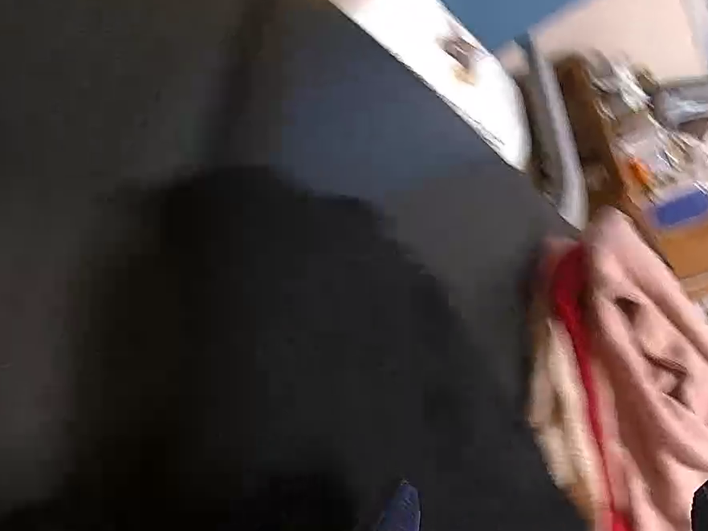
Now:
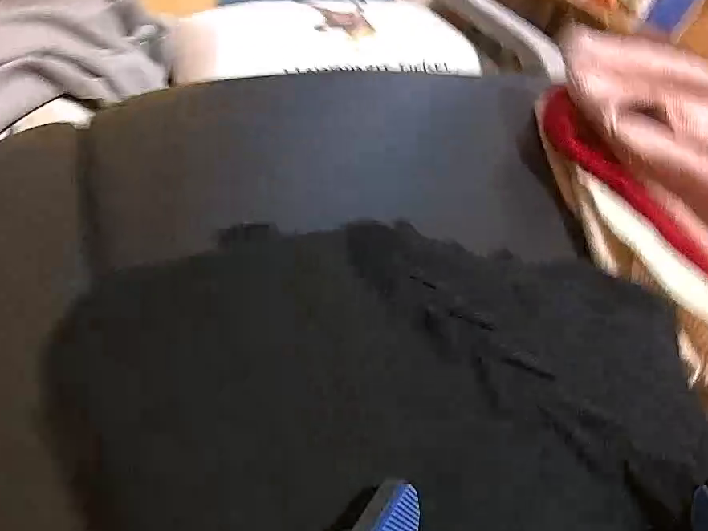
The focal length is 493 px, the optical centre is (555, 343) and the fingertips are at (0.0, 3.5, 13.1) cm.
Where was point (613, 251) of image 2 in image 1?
[544, 395]
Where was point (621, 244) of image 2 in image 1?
[556, 396]
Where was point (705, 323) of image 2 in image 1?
[583, 488]
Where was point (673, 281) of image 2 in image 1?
[578, 445]
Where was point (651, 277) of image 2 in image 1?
[563, 432]
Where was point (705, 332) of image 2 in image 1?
[580, 495]
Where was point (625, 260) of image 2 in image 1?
[550, 407]
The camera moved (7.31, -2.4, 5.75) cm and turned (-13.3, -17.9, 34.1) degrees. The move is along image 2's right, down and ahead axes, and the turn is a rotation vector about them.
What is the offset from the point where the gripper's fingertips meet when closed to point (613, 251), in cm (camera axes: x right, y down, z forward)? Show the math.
Same point in image 1: (544, 395)
Lens distortion: small
With the camera's turn undone = (544, 395) rotated by (13.3, 17.9, -34.1) degrees = (692, 236)
Shift in x = 692 - 613 = 79 px
Pixels from centre = 692 - 555 = 137 px
Depth = (focal length * move right - pixels from centre * move ahead) / shift = (493 * 7.31 - 137 * 5.75) / 79 = (3603.83 - 787.75) / 79 = 2816.08 / 79 = 35.6 cm
Right of the camera ~ 4.3 cm
Down from the camera ~ -6.8 cm
From the fingertips = (right, down, depth) - fingertips = (4.3, -6.8, 35.6) - (0.0, 3.5, 13.1) = (4.3, -10.3, 22.5) cm
Between the fingers? no
